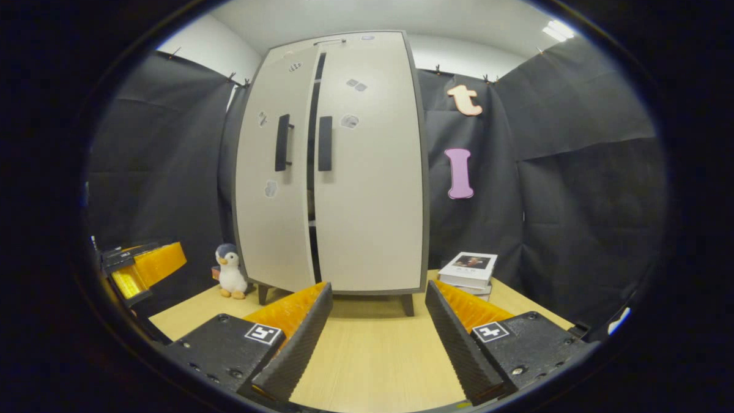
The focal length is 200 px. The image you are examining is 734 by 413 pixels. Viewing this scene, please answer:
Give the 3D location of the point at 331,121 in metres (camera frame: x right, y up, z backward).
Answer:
(-0.081, 0.219, -0.402)

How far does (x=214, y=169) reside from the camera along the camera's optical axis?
0.737 m

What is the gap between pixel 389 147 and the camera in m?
0.435

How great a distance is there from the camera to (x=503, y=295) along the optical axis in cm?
48.8

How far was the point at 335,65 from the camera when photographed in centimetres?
41.8

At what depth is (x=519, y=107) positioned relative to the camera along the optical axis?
2.421 feet

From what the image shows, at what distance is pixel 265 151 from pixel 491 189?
3.559 ft

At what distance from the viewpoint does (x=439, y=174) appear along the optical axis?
954 mm

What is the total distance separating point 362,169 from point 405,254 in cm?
25.0

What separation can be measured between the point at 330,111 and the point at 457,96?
95.7cm

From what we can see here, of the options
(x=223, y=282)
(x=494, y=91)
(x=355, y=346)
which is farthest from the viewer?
(x=494, y=91)

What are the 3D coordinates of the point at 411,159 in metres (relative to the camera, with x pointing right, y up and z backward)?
(0.106, 0.126, -0.441)

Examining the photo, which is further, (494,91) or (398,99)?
(494,91)

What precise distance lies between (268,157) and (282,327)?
1.363 ft

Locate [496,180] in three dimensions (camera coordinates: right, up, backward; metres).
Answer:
(0.735, 0.170, -0.924)

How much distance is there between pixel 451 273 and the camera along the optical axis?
0.596 metres

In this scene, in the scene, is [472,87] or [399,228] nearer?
[399,228]

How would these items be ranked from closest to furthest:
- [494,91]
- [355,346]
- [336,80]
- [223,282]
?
[355,346]
[336,80]
[223,282]
[494,91]

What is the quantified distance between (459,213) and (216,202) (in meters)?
1.268

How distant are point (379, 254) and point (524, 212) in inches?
38.97

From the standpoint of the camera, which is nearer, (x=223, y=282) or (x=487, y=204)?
(x=223, y=282)

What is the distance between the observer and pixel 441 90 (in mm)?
965

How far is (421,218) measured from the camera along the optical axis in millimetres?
453
